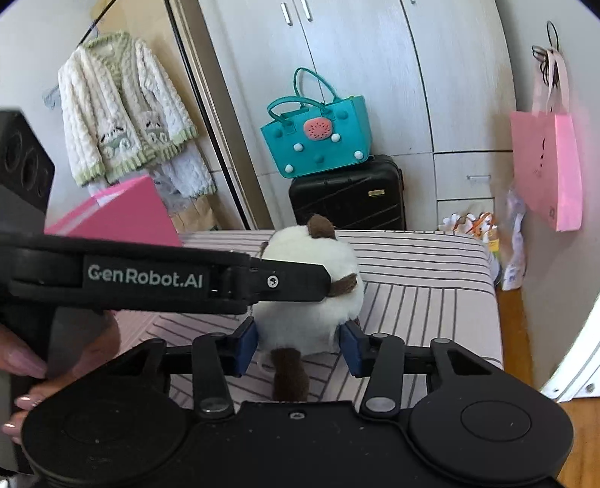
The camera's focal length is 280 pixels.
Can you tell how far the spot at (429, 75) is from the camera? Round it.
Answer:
I'd say 28 in.
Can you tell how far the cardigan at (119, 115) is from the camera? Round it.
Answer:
I'd say 32 in.
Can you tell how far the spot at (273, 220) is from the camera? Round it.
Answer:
I'd say 47 in.
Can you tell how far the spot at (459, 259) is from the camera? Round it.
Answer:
I'd say 8 in.
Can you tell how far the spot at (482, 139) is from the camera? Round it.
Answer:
I'd say 30 in.
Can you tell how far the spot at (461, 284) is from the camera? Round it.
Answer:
I'd say 7 in.
